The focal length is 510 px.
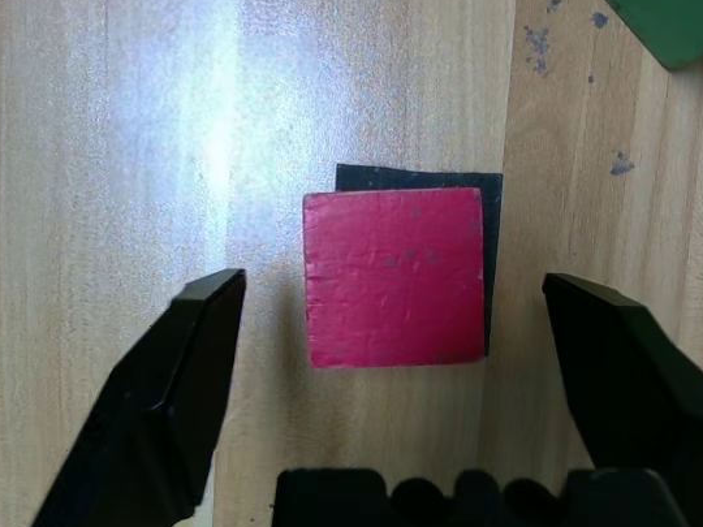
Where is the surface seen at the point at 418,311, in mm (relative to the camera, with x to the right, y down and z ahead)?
(16, 11, 119)

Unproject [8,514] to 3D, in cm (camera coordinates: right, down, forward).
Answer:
(-11.2, 8.2, 16.7)

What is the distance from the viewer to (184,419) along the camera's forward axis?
85 millimetres

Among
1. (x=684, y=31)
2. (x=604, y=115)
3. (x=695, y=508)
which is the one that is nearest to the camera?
(x=695, y=508)

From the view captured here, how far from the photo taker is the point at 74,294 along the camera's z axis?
0.160m

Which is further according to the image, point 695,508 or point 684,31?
point 684,31

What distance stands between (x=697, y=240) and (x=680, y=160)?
0.081 ft

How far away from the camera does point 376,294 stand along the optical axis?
0.119m

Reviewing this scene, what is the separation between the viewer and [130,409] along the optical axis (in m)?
0.077

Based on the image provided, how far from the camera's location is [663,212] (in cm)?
15.5

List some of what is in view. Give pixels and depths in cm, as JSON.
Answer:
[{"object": "red block", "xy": [395, 280], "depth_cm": 11.9}]

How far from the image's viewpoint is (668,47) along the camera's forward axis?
14.1 centimetres

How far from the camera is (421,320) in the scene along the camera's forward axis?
11.9 centimetres

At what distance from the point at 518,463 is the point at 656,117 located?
11.4cm

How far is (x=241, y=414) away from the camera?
0.162 meters

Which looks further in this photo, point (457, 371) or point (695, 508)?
point (457, 371)

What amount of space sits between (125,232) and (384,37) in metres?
0.098

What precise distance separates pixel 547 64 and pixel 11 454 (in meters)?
0.208
